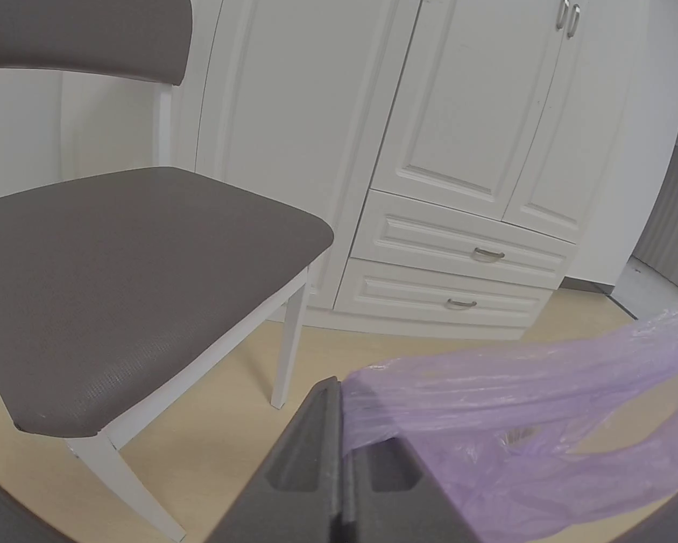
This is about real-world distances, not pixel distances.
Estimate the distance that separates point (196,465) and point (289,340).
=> approx 303 mm
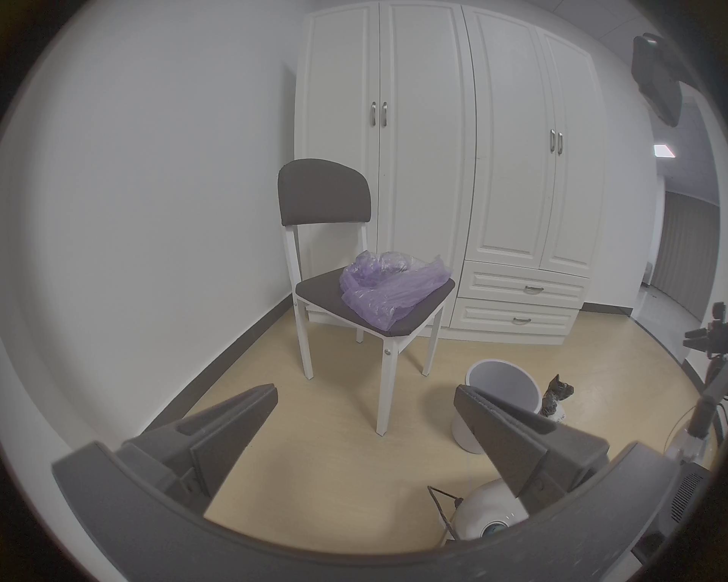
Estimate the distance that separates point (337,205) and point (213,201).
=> approx 520 mm
